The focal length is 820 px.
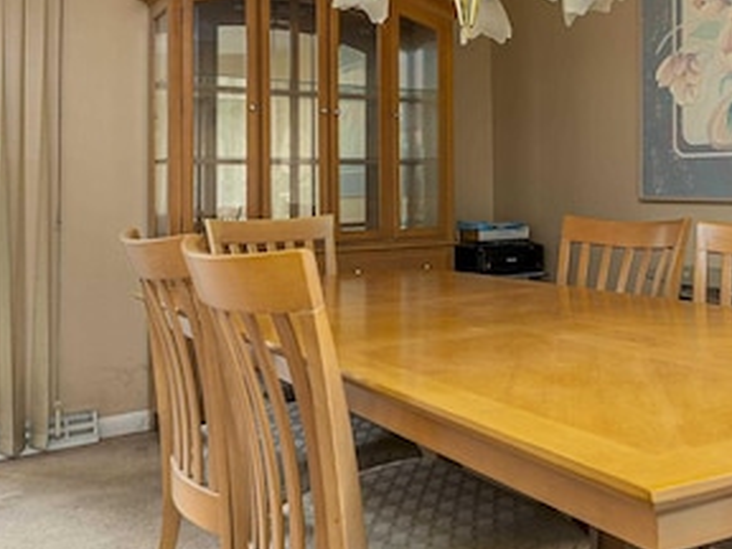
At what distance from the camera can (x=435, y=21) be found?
3.72m

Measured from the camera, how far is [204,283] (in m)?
1.20

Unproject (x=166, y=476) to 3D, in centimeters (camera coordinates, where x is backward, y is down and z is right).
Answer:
(-190, 46, -44)

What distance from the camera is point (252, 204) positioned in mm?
3348

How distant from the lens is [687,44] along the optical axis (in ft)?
10.4

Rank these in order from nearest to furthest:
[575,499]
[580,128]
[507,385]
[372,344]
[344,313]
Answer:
[575,499]
[507,385]
[372,344]
[344,313]
[580,128]

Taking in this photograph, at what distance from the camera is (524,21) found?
4.12 m

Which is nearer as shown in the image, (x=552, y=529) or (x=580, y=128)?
(x=552, y=529)

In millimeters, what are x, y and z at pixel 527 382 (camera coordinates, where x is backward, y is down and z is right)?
(-1173, 159, 239)

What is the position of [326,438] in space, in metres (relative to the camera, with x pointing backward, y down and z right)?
(-1.09, 0.22, -0.05)

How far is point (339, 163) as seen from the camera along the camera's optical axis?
11.5 feet

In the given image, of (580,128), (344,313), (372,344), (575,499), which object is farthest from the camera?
(580,128)

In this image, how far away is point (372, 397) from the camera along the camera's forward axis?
123cm

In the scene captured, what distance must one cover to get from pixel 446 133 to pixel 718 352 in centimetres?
254

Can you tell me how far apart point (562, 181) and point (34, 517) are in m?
2.62

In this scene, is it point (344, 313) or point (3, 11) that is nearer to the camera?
point (344, 313)

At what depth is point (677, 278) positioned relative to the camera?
6.95 ft

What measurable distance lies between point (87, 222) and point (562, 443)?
2987 millimetres

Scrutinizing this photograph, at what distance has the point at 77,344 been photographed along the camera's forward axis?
3.51 meters

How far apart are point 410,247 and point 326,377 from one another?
2.63 m

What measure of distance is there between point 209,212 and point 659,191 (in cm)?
184

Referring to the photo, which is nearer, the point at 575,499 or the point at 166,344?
the point at 575,499

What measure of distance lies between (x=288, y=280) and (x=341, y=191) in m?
2.48
